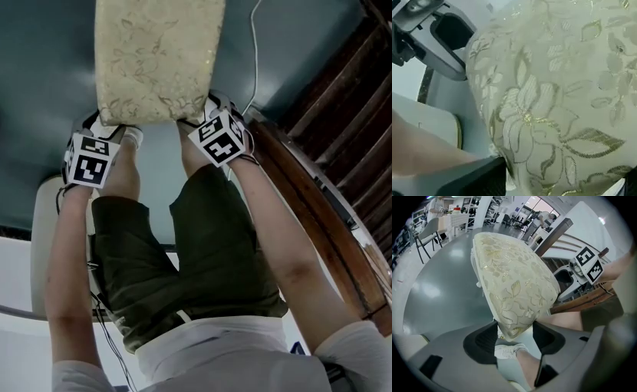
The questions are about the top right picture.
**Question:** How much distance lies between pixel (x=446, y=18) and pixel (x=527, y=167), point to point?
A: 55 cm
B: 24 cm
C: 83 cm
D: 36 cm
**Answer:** B: 24 cm

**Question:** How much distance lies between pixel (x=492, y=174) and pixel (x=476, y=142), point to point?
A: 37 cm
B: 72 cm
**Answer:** B: 72 cm

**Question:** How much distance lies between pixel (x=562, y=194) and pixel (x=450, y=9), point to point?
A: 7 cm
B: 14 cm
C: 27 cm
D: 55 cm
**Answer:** C: 27 cm

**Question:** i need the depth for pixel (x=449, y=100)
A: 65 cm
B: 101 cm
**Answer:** B: 101 cm

